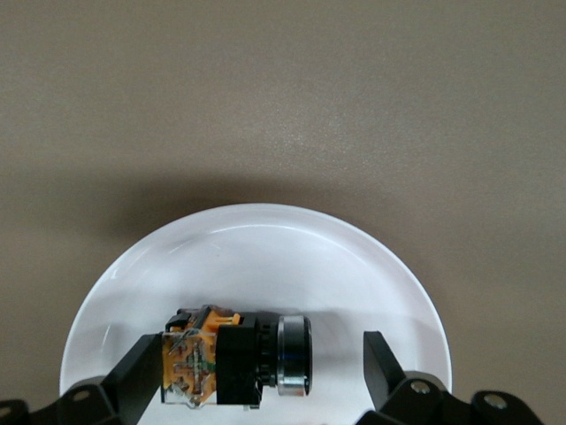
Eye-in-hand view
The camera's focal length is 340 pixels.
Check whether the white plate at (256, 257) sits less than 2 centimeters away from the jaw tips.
no
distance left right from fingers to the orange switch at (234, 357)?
left: 1.2 centimeters
